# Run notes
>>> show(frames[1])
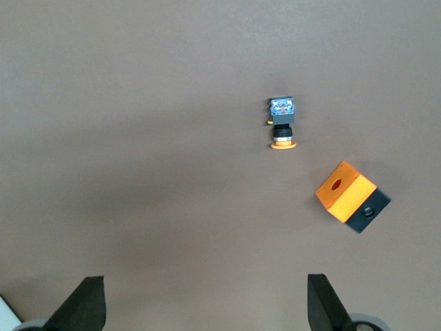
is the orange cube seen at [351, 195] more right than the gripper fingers yes
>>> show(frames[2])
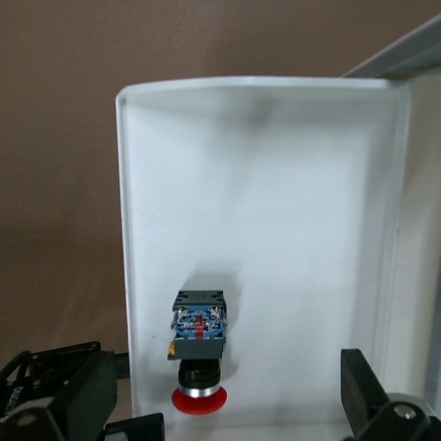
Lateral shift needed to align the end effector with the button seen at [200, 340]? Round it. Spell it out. left by one inch
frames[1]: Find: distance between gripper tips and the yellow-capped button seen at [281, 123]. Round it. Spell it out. fifteen inches
